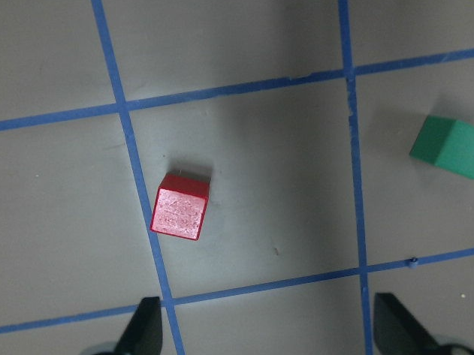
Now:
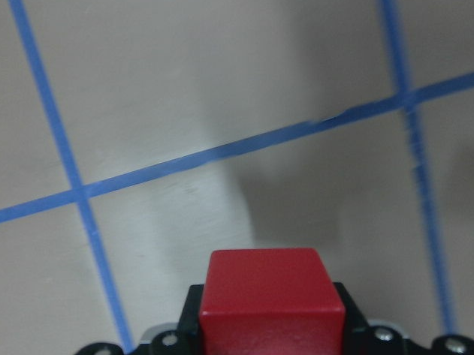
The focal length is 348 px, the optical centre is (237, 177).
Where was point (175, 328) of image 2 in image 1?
on the gripper
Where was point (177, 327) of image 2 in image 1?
on the gripper
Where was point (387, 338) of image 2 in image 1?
on the gripper
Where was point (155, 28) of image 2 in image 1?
out of view
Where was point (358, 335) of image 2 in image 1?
on the gripper
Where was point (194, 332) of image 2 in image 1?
on the gripper
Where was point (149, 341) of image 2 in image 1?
on the gripper
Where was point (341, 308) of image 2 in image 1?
on the gripper
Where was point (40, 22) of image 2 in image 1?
out of view
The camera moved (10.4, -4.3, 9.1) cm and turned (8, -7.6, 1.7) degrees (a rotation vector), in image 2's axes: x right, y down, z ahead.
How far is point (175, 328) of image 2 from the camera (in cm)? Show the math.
Same point in image 1: it moves with the camera, so can't triangulate
Estimated depth ≈ 11.9 cm
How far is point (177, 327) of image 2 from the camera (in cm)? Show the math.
Same point in image 1: it moves with the camera, so can't triangulate
Estimated depth ≈ 11.9 cm
